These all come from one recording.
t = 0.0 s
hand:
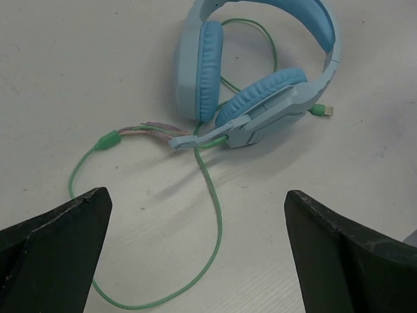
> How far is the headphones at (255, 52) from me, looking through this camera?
46.8 centimeters.
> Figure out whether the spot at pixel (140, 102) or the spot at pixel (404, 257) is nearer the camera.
The spot at pixel (404, 257).
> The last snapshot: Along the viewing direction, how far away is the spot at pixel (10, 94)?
36.8 centimeters.
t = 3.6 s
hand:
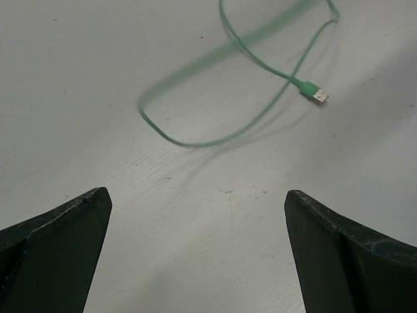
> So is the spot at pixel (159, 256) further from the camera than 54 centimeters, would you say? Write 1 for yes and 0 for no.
0
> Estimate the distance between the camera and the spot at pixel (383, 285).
6.6 centimeters.
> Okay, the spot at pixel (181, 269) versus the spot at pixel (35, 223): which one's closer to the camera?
The spot at pixel (35, 223).
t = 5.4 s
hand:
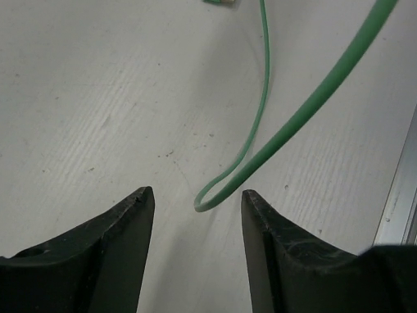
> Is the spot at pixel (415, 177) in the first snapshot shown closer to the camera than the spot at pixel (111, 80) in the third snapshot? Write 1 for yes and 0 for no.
0
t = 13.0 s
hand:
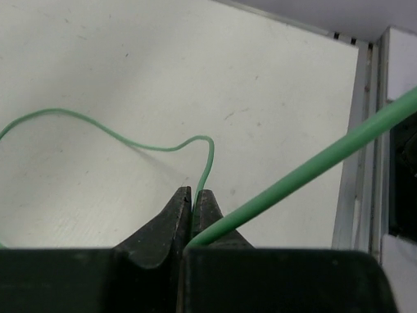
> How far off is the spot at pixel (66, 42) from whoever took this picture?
42.3 centimeters.
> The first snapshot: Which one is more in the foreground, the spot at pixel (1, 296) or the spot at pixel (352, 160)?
The spot at pixel (1, 296).
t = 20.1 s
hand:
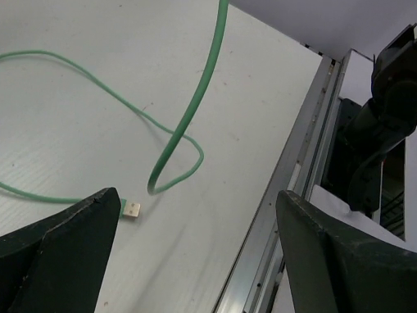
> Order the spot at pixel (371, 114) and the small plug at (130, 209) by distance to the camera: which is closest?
The small plug at (130, 209).
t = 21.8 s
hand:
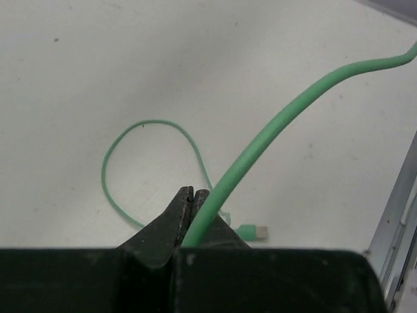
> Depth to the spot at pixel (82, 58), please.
44.0 centimeters.
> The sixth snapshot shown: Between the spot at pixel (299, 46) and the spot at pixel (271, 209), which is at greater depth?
The spot at pixel (299, 46).
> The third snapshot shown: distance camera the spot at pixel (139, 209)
12.4 centimeters.
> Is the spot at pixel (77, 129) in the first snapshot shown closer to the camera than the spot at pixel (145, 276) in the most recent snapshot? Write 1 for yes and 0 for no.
0
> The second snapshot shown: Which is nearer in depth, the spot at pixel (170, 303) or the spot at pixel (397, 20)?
The spot at pixel (170, 303).
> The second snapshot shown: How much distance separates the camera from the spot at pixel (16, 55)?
36.4 centimeters.
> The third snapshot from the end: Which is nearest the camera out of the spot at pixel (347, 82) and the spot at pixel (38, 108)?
The spot at pixel (38, 108).
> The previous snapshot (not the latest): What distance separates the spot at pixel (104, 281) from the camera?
22.9 centimeters.
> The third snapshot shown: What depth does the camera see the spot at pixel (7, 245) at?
21.4 centimeters.
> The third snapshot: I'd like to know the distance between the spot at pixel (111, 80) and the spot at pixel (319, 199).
18.0 centimeters.
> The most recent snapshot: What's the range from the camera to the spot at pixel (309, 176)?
37.4 centimeters.
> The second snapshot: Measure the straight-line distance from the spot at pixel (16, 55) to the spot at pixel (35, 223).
33.8 centimeters.
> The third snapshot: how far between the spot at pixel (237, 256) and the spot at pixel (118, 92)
15.0 centimeters.
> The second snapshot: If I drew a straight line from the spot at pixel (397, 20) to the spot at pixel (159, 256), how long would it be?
39.5 centimeters.
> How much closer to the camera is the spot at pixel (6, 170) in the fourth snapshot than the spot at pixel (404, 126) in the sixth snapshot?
11.8 centimeters.
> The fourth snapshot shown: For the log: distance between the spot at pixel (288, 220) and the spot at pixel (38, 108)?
29.4 centimeters.
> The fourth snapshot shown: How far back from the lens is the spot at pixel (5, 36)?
41.4 centimeters.
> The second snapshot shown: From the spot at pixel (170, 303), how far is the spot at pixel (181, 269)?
2.8 centimeters.
